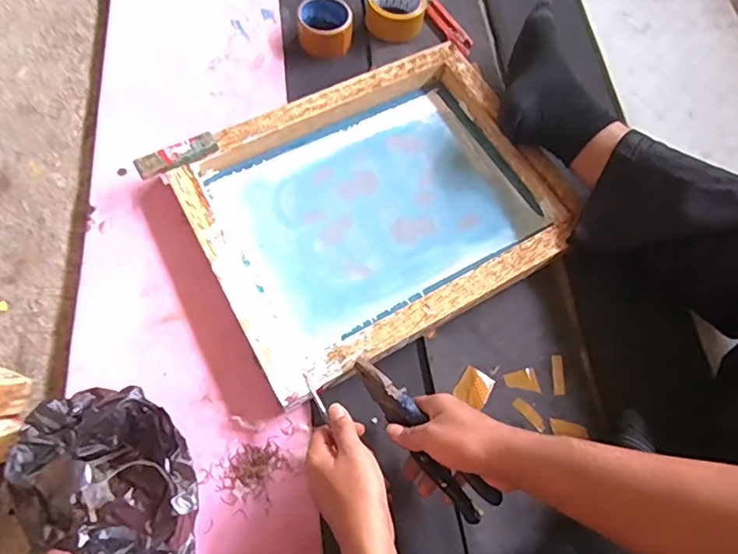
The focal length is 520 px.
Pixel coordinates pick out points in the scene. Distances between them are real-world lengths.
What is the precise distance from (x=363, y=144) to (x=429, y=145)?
0.314 feet

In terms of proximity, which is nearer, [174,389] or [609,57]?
[174,389]

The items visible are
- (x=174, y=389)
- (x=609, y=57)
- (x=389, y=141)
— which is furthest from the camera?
(x=609, y=57)

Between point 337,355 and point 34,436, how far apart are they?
30.5 cm

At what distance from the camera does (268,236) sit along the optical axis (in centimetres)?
67.3

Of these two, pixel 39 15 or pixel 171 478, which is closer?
pixel 171 478

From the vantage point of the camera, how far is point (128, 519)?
0.53 metres

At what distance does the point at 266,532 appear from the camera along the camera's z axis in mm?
542

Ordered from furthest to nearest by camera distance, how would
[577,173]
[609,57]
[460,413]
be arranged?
[609,57]
[577,173]
[460,413]

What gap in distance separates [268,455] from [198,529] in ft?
0.32

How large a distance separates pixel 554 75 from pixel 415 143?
0.20 metres

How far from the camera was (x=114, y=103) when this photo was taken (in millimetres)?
735

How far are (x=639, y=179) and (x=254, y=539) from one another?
0.58m

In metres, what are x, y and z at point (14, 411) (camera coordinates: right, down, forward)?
(-0.391, 0.148, 0.570)

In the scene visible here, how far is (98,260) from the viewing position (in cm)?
64.4

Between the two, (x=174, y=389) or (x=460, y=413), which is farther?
(x=174, y=389)

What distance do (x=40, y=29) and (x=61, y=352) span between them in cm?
54.3

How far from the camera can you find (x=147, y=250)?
65.5 centimetres

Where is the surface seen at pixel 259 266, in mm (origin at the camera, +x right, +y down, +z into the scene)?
(-137, -13, 649)

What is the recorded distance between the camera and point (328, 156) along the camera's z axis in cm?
73.5

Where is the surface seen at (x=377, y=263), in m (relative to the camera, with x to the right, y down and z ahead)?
(0.012, -0.018, 0.674)

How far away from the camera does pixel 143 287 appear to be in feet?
2.10

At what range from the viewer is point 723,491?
1.133ft
